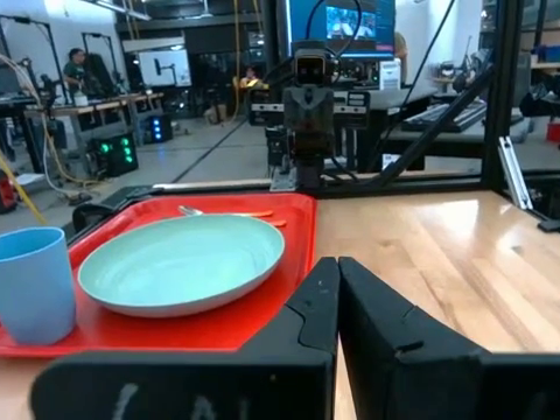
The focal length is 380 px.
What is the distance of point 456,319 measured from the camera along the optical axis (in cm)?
36.2

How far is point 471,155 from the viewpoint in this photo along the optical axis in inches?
35.84

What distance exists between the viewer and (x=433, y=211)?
0.634m

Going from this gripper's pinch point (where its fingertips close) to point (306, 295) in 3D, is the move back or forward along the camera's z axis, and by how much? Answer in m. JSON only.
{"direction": "back", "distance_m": 0.030}

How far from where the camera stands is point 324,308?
0.073 m

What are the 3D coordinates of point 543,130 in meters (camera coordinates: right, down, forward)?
(3.290, -1.000, 4.526)

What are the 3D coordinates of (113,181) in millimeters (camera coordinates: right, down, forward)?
(-1827, -314, 4269)

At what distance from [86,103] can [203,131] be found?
2.334 metres

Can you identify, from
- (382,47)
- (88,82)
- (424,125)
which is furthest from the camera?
(88,82)

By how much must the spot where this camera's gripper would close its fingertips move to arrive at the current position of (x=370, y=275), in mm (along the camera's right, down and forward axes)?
(6, -4, -18)

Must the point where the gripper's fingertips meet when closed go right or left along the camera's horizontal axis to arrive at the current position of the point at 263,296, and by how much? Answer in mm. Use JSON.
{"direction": "left", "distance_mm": 35}

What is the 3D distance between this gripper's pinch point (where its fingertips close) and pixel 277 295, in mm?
331

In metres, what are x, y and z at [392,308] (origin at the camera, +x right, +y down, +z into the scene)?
(0.022, 0.019, 0.072)

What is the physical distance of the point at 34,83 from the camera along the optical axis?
3.880 metres

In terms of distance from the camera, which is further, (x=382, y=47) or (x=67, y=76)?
(x=67, y=76)

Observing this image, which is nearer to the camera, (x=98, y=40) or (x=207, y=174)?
(x=207, y=174)

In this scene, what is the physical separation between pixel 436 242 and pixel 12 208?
4.076 metres

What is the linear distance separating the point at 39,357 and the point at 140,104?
585.8cm

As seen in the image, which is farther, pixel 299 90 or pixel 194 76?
pixel 194 76

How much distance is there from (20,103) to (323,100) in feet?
13.891

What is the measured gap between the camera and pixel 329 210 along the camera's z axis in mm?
682

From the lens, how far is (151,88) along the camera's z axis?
545.8 centimetres

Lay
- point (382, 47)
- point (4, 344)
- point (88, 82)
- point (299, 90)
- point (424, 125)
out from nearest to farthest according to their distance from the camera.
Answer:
point (4, 344) < point (299, 90) < point (424, 125) < point (382, 47) < point (88, 82)

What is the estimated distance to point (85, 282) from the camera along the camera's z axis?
0.439 meters

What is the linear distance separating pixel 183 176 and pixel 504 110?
3.753 meters

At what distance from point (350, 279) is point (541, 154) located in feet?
14.760

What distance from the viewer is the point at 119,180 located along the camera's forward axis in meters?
4.294
